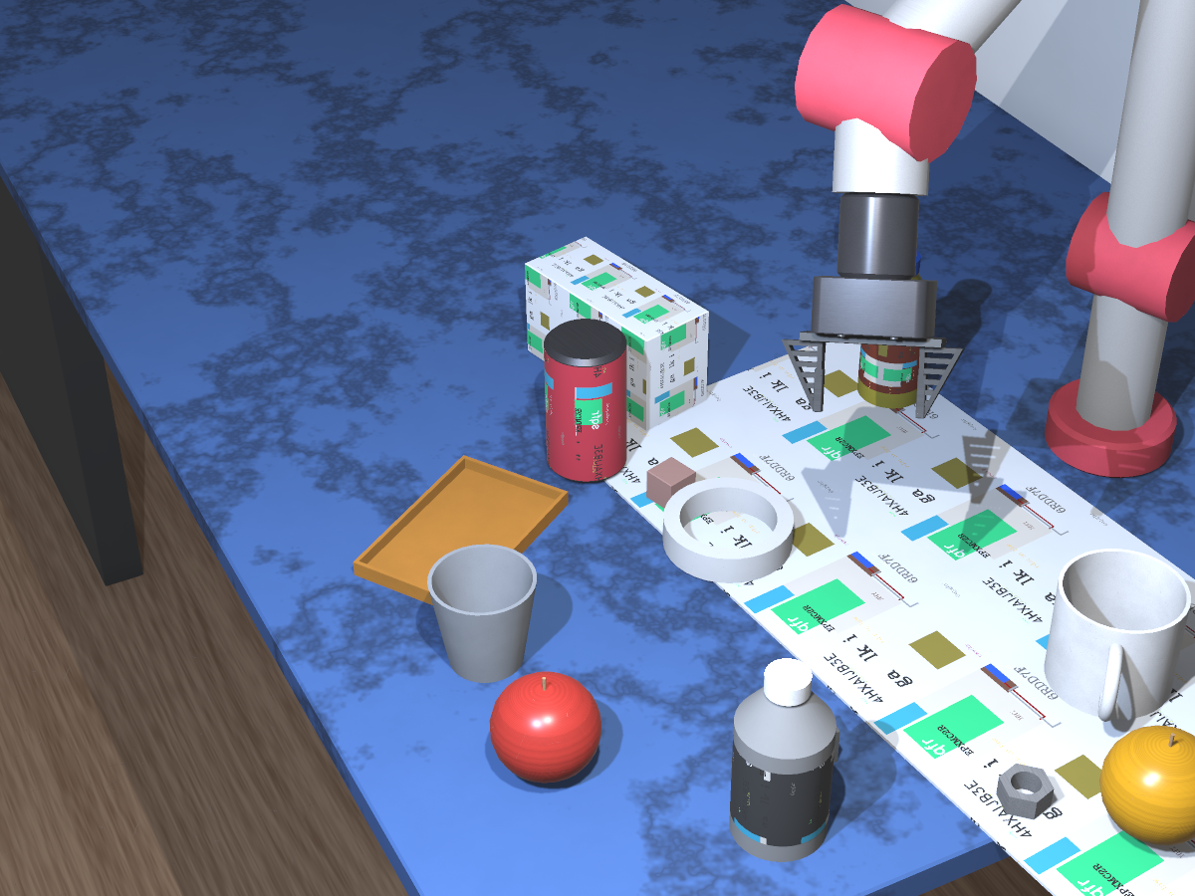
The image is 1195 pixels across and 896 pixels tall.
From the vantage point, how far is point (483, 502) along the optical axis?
1.648 meters

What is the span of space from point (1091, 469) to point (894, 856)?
457 mm

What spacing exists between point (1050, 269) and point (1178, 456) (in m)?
0.298

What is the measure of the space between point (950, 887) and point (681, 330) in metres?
0.824

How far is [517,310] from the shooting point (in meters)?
1.880

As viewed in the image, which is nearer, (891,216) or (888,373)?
(891,216)

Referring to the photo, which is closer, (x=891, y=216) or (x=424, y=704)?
(x=891, y=216)

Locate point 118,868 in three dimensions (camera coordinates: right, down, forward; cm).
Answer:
(-52.3, 45.9, 223.0)

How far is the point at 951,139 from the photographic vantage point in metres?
1.307

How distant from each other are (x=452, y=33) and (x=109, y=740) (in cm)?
91.2

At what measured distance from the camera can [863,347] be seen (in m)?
1.734

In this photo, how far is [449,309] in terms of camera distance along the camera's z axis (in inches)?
74.11

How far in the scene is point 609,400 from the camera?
1.621 meters

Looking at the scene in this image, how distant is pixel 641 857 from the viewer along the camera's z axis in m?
1.349

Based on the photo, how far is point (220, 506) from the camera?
65.01 inches

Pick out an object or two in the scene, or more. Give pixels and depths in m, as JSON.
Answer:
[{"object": "block", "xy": [667, 480], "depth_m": 1.624}, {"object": "can", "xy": [586, 399], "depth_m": 1.613}]

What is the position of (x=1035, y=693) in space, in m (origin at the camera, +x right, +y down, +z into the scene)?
(0.314, 0.176, 1.467)

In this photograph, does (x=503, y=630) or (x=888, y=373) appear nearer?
(x=503, y=630)
